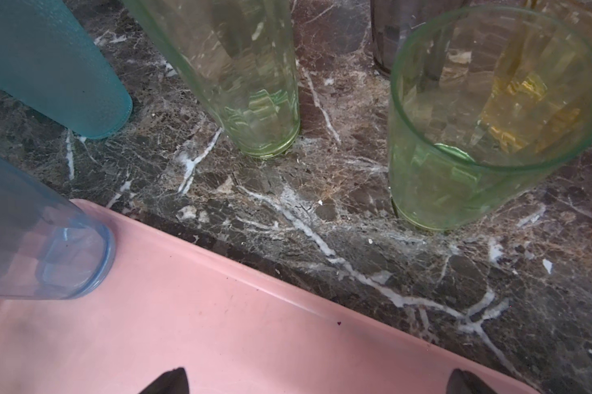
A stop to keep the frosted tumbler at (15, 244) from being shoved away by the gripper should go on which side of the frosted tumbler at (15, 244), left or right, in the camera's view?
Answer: left
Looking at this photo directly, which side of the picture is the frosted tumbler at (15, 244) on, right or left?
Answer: left
